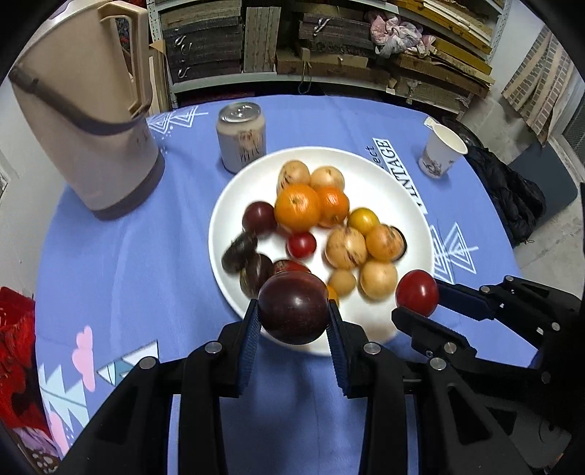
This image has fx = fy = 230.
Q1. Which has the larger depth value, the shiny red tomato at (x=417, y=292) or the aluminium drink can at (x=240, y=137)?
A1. aluminium drink can

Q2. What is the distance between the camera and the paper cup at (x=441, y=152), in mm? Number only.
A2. 288

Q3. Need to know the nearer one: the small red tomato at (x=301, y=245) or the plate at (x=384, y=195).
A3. small red tomato

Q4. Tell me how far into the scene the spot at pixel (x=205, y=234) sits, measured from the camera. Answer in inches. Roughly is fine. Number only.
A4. 10

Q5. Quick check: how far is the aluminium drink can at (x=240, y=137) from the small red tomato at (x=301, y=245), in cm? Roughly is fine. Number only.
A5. 15

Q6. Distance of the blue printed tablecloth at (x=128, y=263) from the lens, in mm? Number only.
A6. 234

